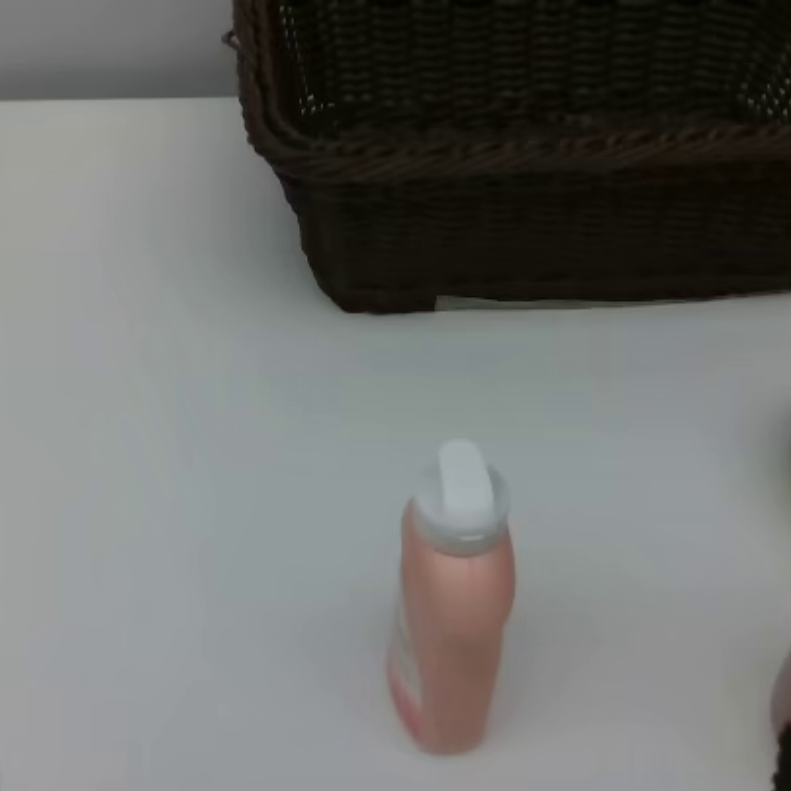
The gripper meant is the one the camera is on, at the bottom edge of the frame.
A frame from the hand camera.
**Ignoring left-right and up-down, how far ahead of the fingers along the approach axis is the pink white-capped bottle (cm)?**
19.8 cm

**How far are the fingers' ends from the dark brown basket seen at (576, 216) (cm)?**
39.7 cm

**Align with the pink white-capped bottle: left or right?**
right

